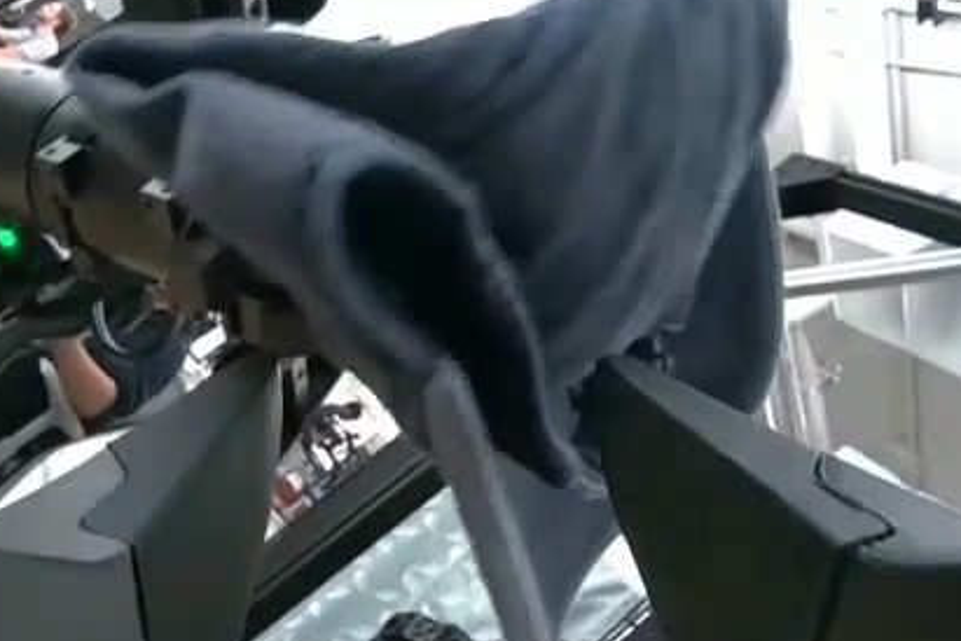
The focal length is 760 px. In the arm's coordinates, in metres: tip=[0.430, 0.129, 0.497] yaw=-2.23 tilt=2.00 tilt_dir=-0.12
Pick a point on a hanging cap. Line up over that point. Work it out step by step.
Hanging cap: pixel (567, 235)
Where the gripper would land: (452, 394)
Offset right in the picture ≈ -0.006 m, after correcting for the viewing angle (in raw pixels, the point is right of the landing spot)
Offset up in the picture ≈ 0.002 m
Picture right, in the arm's axes = (cos(yaw), sin(yaw)) = (cos(-2.23), sin(-2.23)) = (-0.612, -0.790)
Picture up, in the arm's axes = (-sin(yaw), cos(yaw)) = (0.790, -0.612)
Move = offset right * picture right + offset up * picture up = -0.006 * (-0.612, -0.790) + 0.002 * (0.790, -0.612) = (0.005, 0.004) m
Target = tip + move = (0.430, 0.129) + (0.005, 0.004) = (0.435, 0.133) m
Length of the move = sqrt(0.005^2 + 0.004^2) = 0.006 m
Lined up already (within 0.02 m)? 0.006 < 0.02, so yes
